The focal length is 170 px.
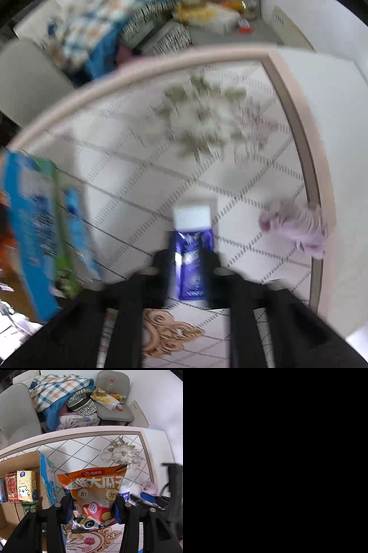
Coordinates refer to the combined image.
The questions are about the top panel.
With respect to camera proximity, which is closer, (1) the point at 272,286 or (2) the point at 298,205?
(1) the point at 272,286

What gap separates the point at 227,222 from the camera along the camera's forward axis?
0.209 m

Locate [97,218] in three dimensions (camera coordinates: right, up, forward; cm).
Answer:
(-12.9, -5.0, 23.5)

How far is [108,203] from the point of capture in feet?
0.767

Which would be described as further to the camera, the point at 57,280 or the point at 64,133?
the point at 64,133

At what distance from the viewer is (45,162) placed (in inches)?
8.68

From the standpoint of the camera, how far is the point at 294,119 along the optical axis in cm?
20.2

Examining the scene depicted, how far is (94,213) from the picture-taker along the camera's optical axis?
236 millimetres

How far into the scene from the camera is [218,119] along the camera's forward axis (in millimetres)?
218

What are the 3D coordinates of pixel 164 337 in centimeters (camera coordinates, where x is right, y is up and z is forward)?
(-3.4, -26.2, 21.0)

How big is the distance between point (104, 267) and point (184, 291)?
17.8 cm

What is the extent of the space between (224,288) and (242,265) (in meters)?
0.143

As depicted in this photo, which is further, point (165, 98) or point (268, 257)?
point (165, 98)

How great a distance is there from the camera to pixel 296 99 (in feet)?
0.662

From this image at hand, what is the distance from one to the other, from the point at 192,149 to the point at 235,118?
0.074m

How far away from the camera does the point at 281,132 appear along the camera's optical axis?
0.205m

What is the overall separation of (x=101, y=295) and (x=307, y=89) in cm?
34.6
